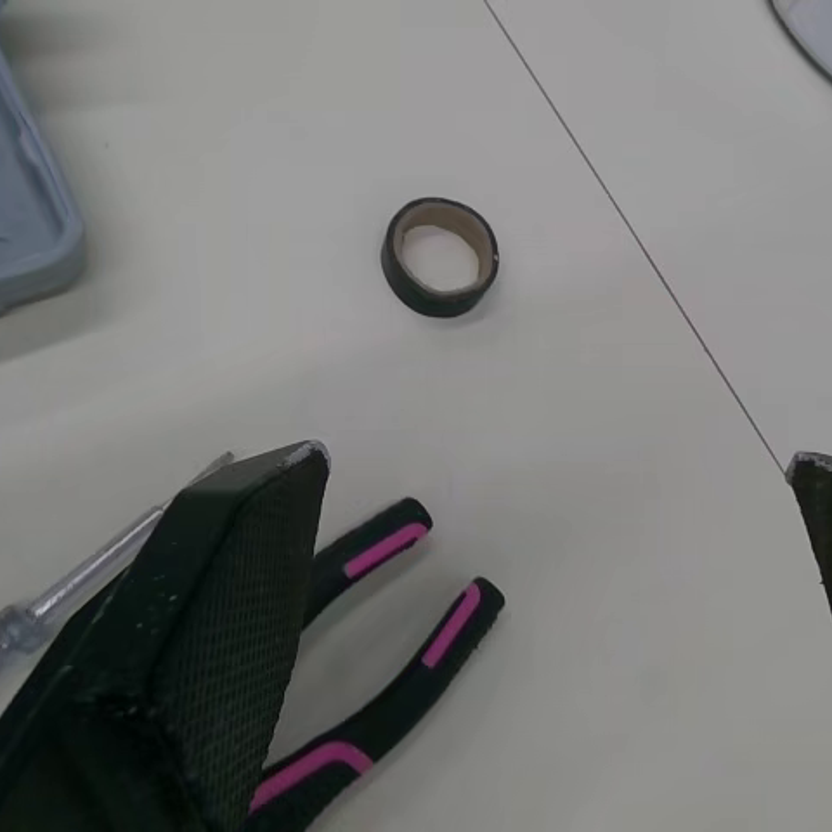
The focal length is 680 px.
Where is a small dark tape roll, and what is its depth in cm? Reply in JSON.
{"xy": [448, 215], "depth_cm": 24.3}
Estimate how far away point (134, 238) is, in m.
0.20
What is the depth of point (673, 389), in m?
0.26
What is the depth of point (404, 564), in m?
0.20
